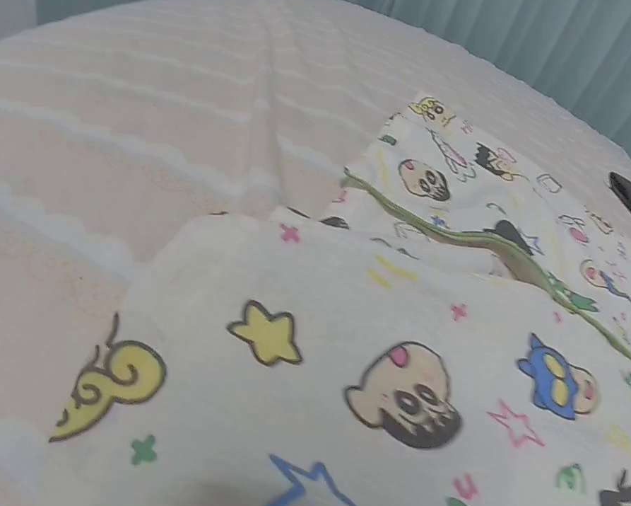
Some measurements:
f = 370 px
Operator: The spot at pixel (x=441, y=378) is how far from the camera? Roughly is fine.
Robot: That's 12 cm.
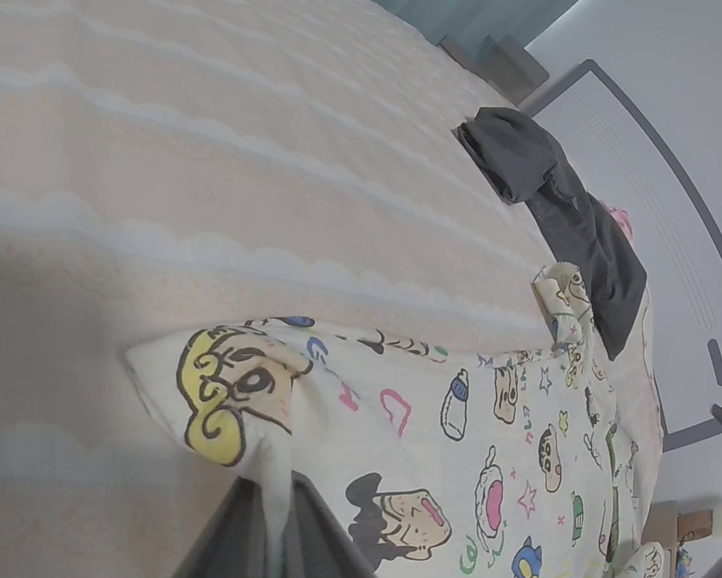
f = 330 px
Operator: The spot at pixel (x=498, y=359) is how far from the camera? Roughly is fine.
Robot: That's 22 cm.
